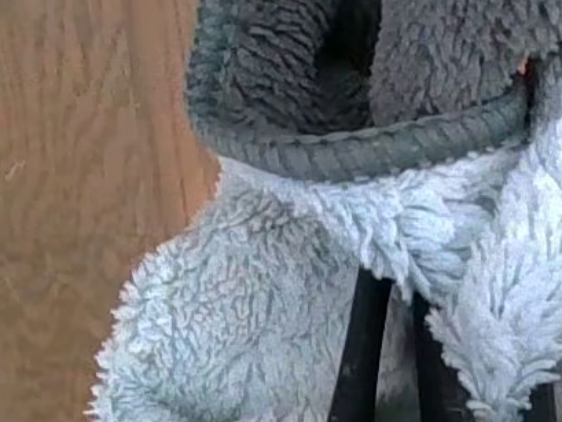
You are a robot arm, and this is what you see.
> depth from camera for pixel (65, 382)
557 mm.
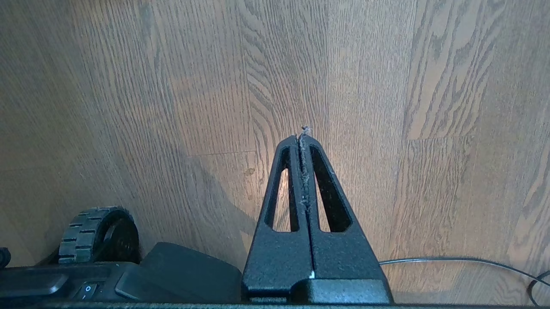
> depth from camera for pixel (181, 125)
466 mm.
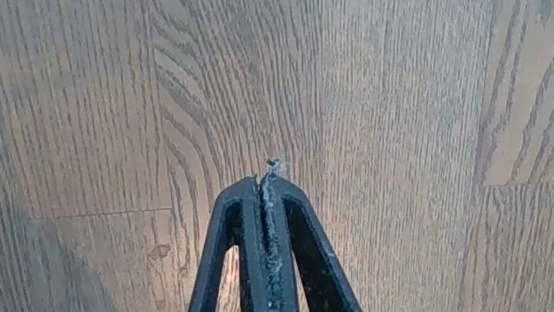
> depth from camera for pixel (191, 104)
448 mm.
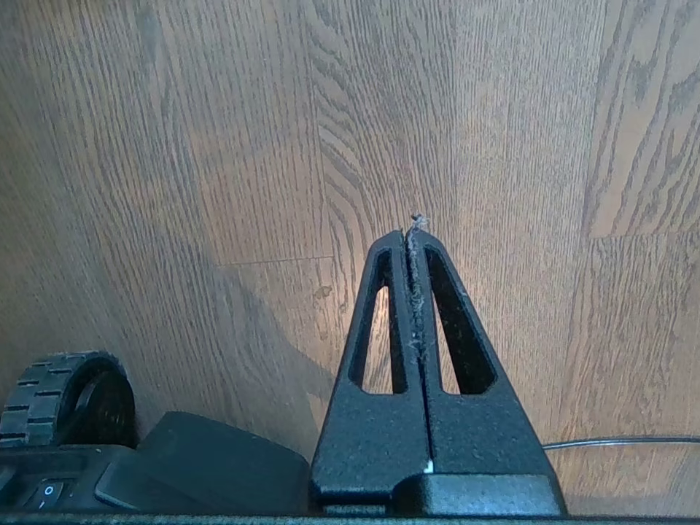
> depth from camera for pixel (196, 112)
433 mm.
